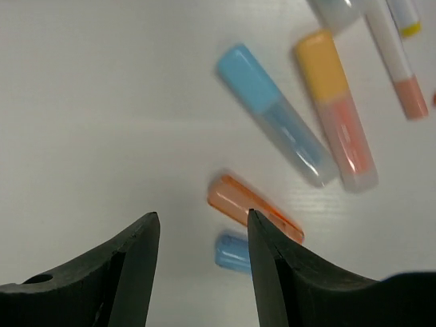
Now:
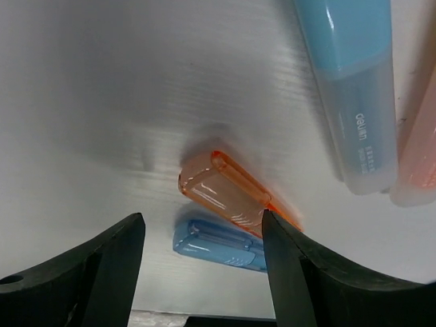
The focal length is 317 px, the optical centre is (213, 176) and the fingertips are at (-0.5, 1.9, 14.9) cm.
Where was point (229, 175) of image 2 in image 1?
[233, 185]
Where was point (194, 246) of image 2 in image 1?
[227, 254]
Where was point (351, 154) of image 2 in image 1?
[295, 155]
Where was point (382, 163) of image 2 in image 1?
[319, 158]
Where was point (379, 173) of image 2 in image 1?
[322, 166]
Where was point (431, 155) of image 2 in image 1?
[343, 146]
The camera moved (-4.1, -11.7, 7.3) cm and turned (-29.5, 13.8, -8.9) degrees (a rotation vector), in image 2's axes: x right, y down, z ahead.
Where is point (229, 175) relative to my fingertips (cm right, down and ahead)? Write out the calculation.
In image 1: (233, 185)
Lens distortion: small
Corrected for the turn = (233, 185) rotated by (29.5, -13.8, 8.9) degrees = (164, 4)
Shift in y = 4 - 175 = -171 px
Pixels from centre = 4 - 176 = -172 px
Depth = (focal length · move down - pixels from centre · move ahead) / shift = (317 · (-11.7) - (-172) · 7.3) / (-171) = (-3708.9 - (-1255.6)) / (-171) = -2453.3 / (-171) = 14.3 cm
Right of the camera = (x - centre x) · depth / focal length = (229 - 213) · 14.3 / 317 = 0.7 cm
Down from the camera = (y - centre y) · depth / focal length = (175 - 176) · 14.3 / 317 = 0.0 cm
From the fingertips = (right, down, depth) - fingertips = (0.7, 0.0, 14.3) - (-0.5, 1.9, 14.9) = (1.2, -1.9, -0.6) cm
Between the fingers? maybe
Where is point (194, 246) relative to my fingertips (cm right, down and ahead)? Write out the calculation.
In image 1: (227, 254)
Lens distortion: small
Corrected for the turn = (227, 254) rotated by (29.5, -13.8, 8.9) degrees = (149, 82)
Shift in y = 82 - 246 = -164 px
Pixels from centre = 82 - 176 = -94 px
Depth = (focal length · move down - pixels from centre · move ahead) / shift = (317 · (-11.7) - (-94) · 7.3) / (-164) = (-3708.9 - (-686.2)) / (-164) = -3022.7 / (-164) = 18.4 cm
Right of the camera = (x - centre x) · depth / focal length = (194 - 213) · 18.4 / 317 = -1.1 cm
Down from the camera = (y - centre y) · depth / focal length = (246 - 176) · 18.4 / 317 = 4.1 cm
From the fingertips = (right, down, depth) - fingertips = (-1.1, 4.1, 18.4) - (-0.5, 1.9, 14.9) = (-0.6, 2.2, 3.5) cm
Between the fingers? no
